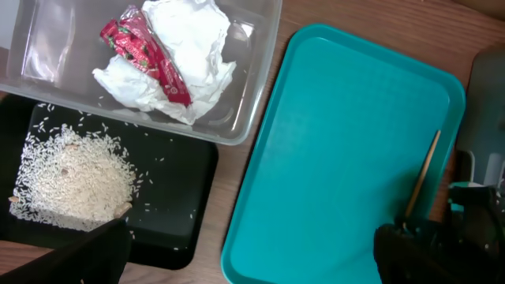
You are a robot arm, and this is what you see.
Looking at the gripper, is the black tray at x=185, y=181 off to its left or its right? Left, I think.
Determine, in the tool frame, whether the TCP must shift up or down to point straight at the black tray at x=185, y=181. To aim directly at the black tray at x=185, y=181, the end effector must shift, in its own frame, down.
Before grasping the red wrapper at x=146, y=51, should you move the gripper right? no
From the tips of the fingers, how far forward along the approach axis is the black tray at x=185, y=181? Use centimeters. Still 24 centimeters.
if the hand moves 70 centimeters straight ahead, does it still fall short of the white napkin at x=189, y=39 no
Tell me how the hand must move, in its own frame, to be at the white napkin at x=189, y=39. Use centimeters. It's 8 centimeters left, 5 centimeters up and 29 centimeters forward.
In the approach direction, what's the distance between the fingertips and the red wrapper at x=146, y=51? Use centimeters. About 27 centimeters, forward only.
